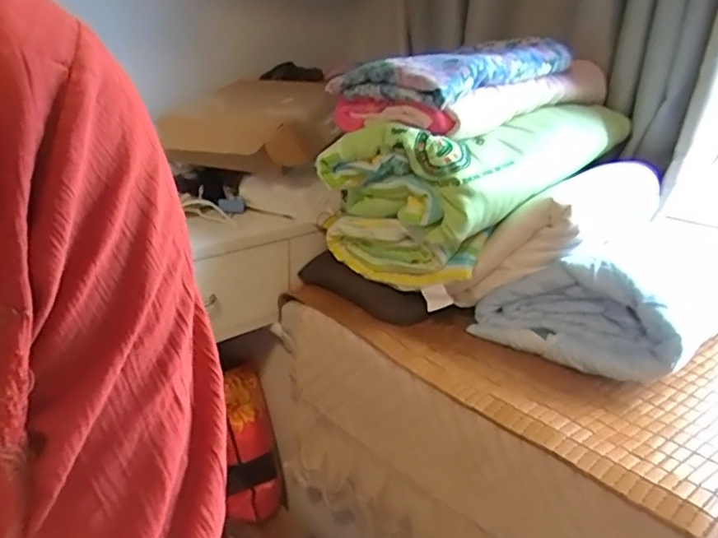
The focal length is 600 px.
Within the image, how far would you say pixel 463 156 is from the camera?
2.972 ft

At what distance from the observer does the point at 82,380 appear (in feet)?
0.703

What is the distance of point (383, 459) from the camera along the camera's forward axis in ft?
3.189

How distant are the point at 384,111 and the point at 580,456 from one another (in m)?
0.612

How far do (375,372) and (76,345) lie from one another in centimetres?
76.2

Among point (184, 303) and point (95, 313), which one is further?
point (184, 303)

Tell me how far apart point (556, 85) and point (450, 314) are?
1.639 ft

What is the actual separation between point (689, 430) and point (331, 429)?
0.558 meters

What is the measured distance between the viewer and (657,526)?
63.9 cm

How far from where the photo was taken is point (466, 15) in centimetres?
141.4

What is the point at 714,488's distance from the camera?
0.664 metres

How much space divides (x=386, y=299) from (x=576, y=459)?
1.474 feet

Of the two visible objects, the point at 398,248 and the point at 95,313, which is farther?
the point at 398,248

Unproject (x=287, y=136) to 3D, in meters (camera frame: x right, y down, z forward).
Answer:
(-0.141, -0.263, 1.197)

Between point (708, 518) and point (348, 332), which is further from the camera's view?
point (348, 332)

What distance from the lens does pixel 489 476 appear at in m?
0.814

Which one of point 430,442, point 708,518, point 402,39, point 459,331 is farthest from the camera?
point 402,39

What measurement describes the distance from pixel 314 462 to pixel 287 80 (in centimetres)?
94.8

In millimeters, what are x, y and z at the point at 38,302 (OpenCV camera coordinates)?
(-104, 11, 196)

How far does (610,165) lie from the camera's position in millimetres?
1089

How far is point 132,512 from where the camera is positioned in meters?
0.240

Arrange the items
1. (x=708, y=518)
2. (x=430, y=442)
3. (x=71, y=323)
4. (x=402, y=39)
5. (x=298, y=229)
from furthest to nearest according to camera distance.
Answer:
(x=402, y=39) > (x=298, y=229) > (x=430, y=442) > (x=708, y=518) > (x=71, y=323)

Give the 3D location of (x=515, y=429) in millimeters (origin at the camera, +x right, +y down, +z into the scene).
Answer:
(198, 204, 764)
